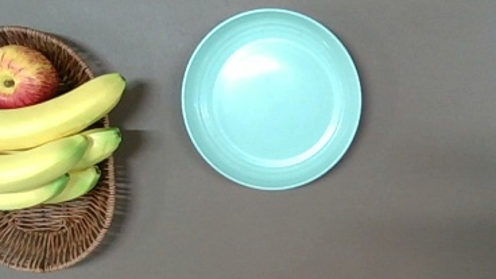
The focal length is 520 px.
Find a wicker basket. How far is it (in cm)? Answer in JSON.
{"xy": [47, 236], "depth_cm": 62.5}
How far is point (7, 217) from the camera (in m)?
0.62
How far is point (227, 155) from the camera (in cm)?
59.6
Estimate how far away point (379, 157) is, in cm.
60.6
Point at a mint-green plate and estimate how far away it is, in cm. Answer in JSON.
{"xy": [272, 86], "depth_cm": 58.9}
